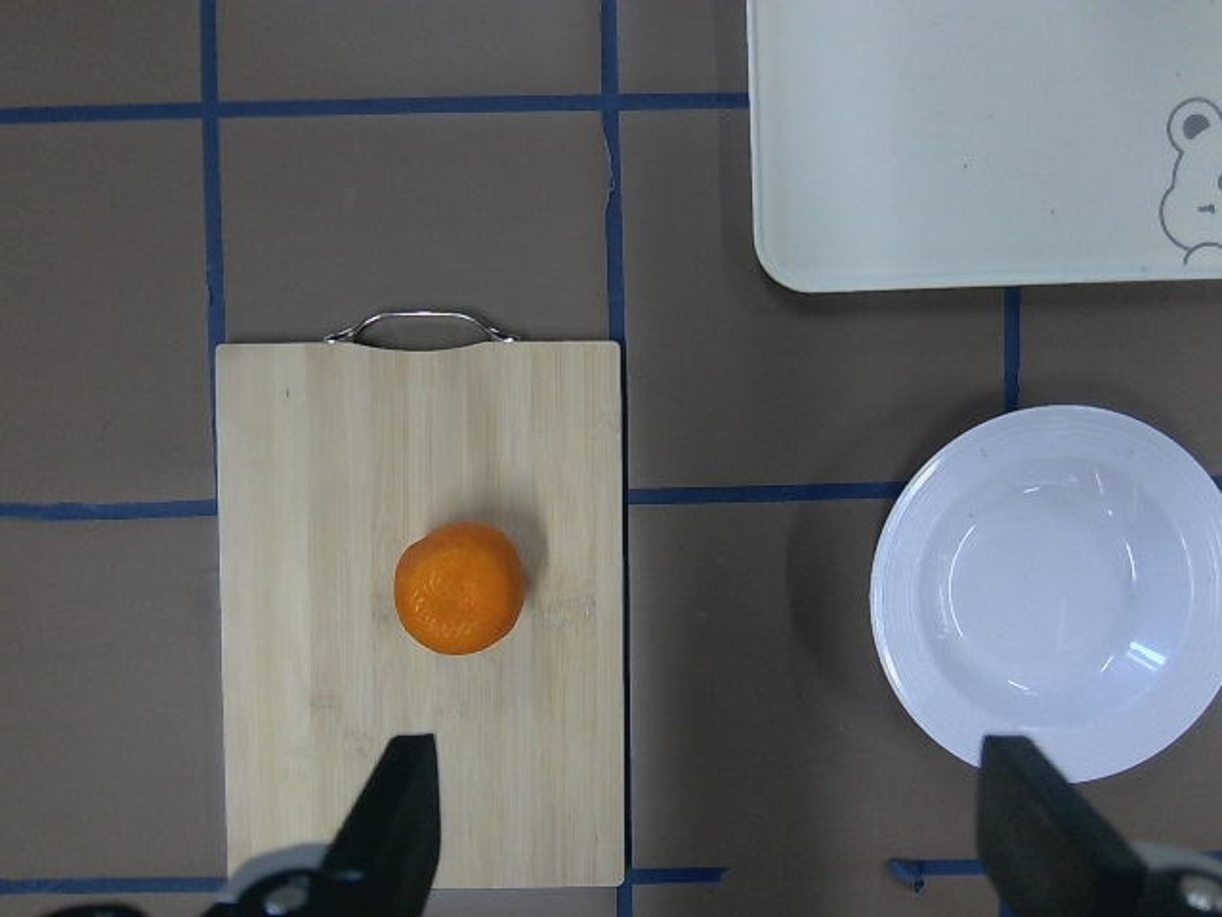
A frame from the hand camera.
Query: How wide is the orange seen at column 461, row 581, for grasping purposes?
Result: Approx. 6.8 cm
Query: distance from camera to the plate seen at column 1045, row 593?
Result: Approx. 54.5 cm
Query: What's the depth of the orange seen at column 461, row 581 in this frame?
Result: Approx. 47.0 cm
